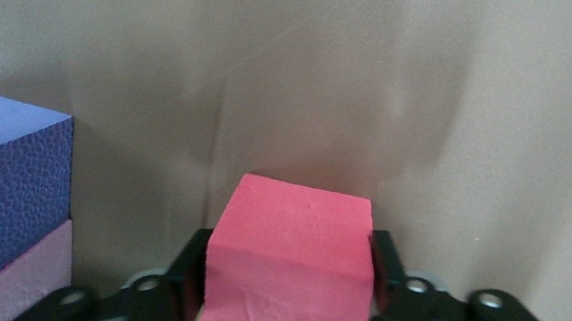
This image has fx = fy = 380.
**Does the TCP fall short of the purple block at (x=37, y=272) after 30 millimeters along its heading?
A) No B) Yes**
A

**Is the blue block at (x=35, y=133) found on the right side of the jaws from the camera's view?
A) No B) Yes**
A

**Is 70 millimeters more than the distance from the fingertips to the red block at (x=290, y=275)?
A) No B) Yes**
B

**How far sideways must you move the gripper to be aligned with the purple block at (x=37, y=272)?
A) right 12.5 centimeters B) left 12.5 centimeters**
B

